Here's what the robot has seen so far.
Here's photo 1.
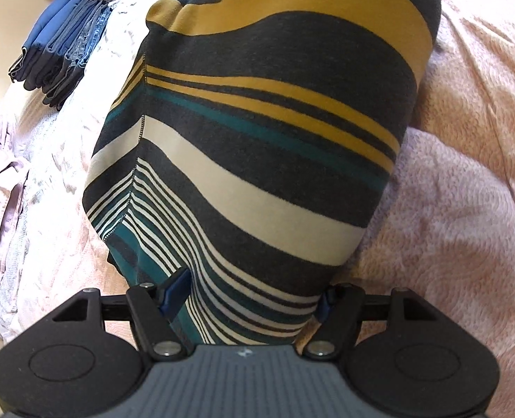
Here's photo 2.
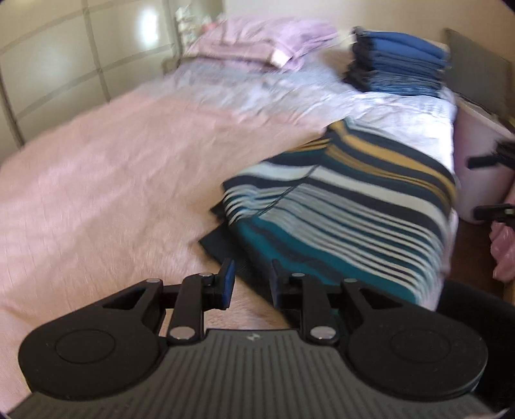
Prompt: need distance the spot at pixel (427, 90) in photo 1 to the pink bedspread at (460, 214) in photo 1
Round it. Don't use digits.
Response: seven centimetres

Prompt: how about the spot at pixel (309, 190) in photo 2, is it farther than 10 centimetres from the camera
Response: yes

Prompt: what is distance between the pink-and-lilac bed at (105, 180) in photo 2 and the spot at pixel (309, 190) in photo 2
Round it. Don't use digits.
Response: forty-two centimetres

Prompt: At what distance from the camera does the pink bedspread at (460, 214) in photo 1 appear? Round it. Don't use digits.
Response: ten centimetres

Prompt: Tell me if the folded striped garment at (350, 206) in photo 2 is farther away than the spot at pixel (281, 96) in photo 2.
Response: no

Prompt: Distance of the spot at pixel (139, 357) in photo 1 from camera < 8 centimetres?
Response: yes

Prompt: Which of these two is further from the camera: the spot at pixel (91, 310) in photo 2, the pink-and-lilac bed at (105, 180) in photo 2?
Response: the pink-and-lilac bed at (105, 180) in photo 2

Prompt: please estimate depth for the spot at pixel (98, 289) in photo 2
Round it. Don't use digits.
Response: twenty-five centimetres

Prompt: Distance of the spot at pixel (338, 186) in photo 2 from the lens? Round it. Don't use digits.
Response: twenty-six centimetres

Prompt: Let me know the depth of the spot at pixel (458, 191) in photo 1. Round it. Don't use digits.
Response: eleven centimetres

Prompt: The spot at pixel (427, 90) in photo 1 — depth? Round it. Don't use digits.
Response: twelve centimetres

